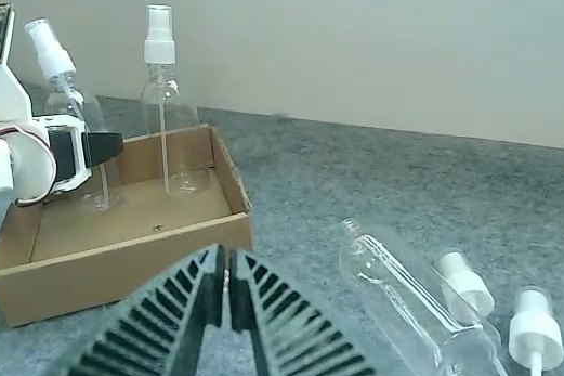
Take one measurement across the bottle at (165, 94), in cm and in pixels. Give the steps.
Actual size ≈ 13.0 cm
Edge pixels: (148, 33), (194, 191)
Size in the image = √((194 − 148)² + (191 − 33)²) = 165 px
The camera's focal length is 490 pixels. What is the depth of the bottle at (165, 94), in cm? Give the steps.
Distance = focal length × actual size ÷ size in the image = 490 × 13.0 ÷ 165 = 38.6 cm
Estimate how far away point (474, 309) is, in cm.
24.9
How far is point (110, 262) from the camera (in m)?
0.281
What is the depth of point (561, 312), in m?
0.261
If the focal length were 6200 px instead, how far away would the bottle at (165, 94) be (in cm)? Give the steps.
Distance = focal length × actual size ÷ size in the image = 6200 × 13.0 ÷ 165 = 488.5 cm
